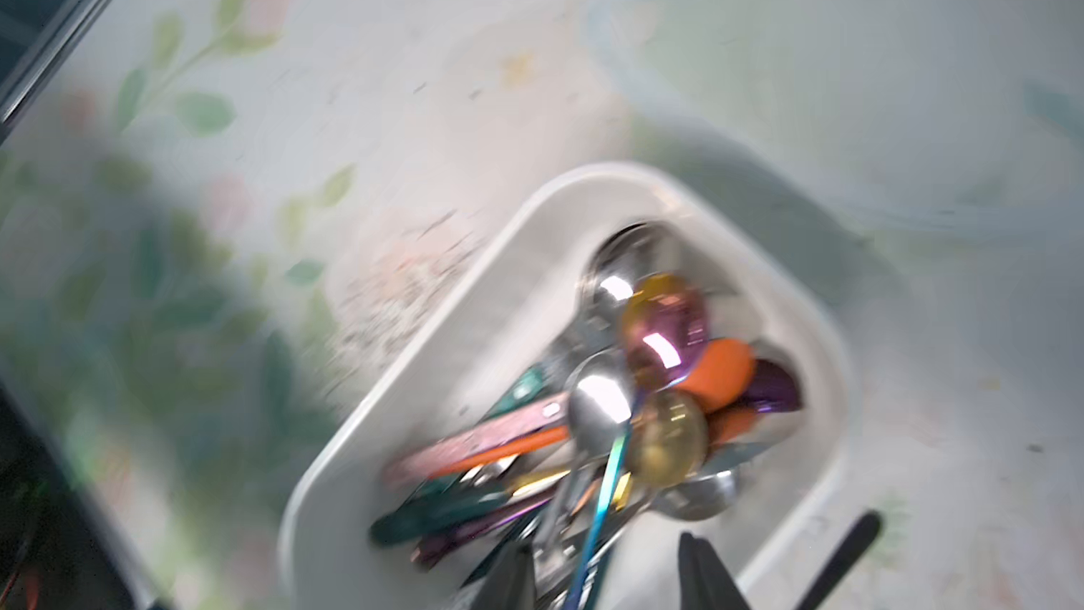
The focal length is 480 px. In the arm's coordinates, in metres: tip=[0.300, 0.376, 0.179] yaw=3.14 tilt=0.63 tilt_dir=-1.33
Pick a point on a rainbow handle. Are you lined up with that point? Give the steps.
Rainbow handle: at (598, 510)
Spot straight below the gripper: (642, 445)
Offset right in the image ≈ -0.023 m
Offset up in the image ≈ -0.031 m
Image right, in the arm's axes = (cos(yaw), sin(yaw)) = (cos(3.14), sin(3.14)) = (-1.000, 0.002)
Image up, in the arm's axes = (-sin(yaw), cos(yaw)) = (-0.002, -1.000)
Move = offset right * image right + offset up * image up = -0.023 * (-1.000, 0.002) + (-0.031) * (-0.002, -1.000) = (0.023, 0.031) m
Target = tip + move = (0.300, 0.376) + (0.023, 0.031) = (0.323, 0.407) m
Length of the move = sqrt(0.023^2 + 0.031^2) = 0.039 m
Lined up (within 0.02 m)? 0.039 >= 0.02, so no
